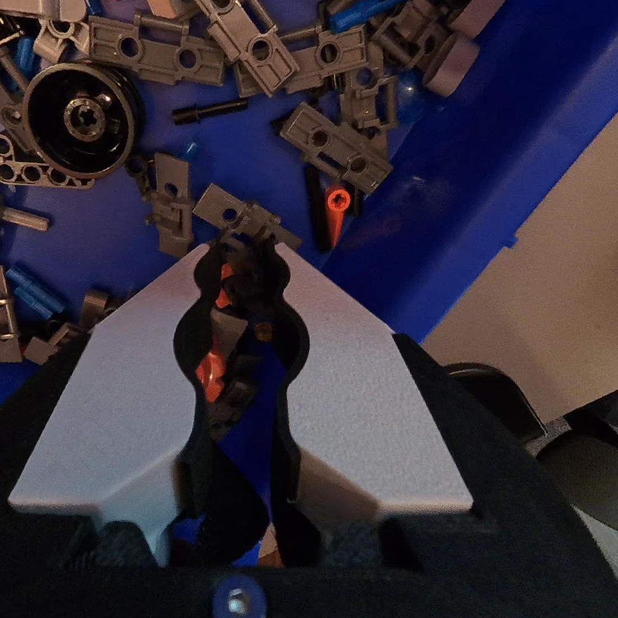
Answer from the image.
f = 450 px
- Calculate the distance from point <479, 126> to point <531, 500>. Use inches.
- 3.6 inches
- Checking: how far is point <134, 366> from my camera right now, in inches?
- 3.2 inches
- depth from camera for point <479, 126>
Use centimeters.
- 12.3 centimeters
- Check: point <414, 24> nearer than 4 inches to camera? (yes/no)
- No
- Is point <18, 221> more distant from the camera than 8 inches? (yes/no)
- No
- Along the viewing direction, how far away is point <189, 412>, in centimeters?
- 7.5 centimeters
